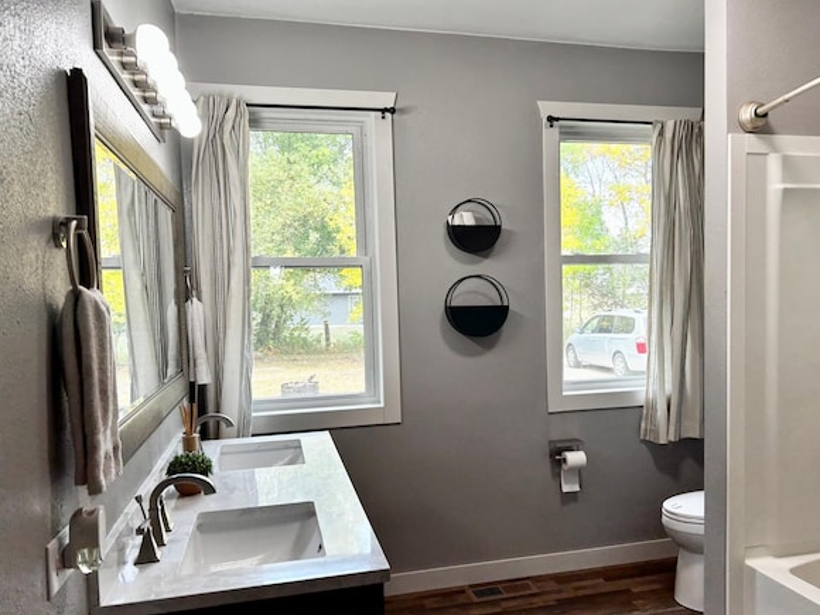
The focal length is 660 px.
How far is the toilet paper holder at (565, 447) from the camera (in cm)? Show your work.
Endpoints: (548, 448), (582, 448)
Actual span ≈ 16.9 cm
Apparent span = 582 − 548 = 34 px
Distance = focal length × actual span / apparent span = 660 × 16.9 / 34 = 328.1 cm
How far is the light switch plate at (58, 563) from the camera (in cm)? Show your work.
Endpoints: (68, 526), (48, 601)
Actual span ≈ 12.1 cm
Apparent span = √((68 − 48)² + (601 − 526)²) = 78 px
Distance = focal length × actual span / apparent span = 660 × 12.1 / 78 = 102.4 cm
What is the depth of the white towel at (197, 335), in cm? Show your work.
Endpoints: (194, 296), (200, 385)
Actual span ≈ 35.4 cm
Apparent span = √((200 − 194)² + (385 − 296)²) = 89 px
Distance = focal length × actual span / apparent span = 660 × 35.4 / 89 = 262.5 cm
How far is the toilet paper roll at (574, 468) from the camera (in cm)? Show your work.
Endpoints: (573, 449), (573, 493)
Actual span ≈ 21.7 cm
Apparent span = 493 − 449 = 44 px
Distance = focal length × actual span / apparent span = 660 × 21.7 / 44 = 325.5 cm
